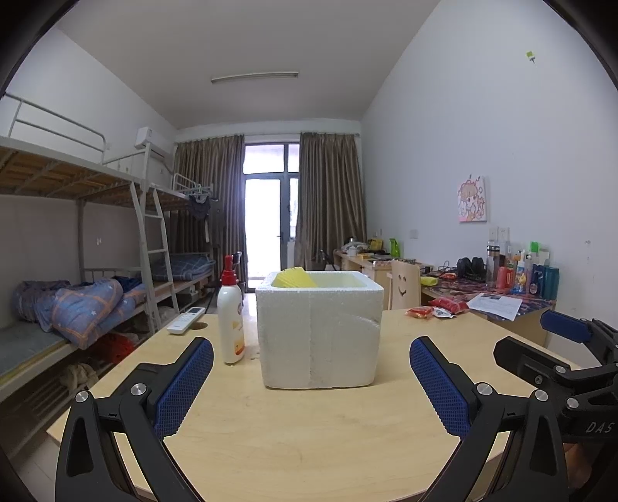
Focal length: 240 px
pixel of the bottle	column 231, row 315
the point at column 227, row 187 distance to camera	362.1 cm.
the foam box camera depth	32.1 cm.
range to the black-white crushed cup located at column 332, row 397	No black-white crushed cup visible.
camera range to the tabletop located at column 309, row 436	23.7 cm.
